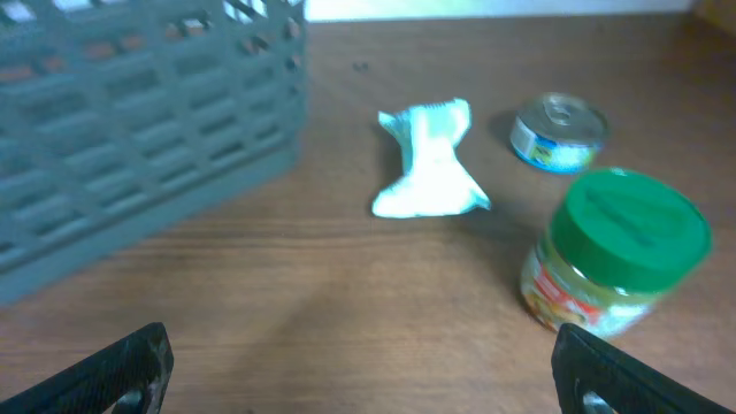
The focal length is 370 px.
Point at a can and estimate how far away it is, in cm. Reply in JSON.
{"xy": [560, 128], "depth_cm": 32.1}
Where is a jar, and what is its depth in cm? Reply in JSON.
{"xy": [625, 242], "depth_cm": 17.4}
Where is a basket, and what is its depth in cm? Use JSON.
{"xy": [154, 104], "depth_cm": 21.3}
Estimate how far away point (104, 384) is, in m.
0.071
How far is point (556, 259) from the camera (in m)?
0.200
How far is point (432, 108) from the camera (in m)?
0.317
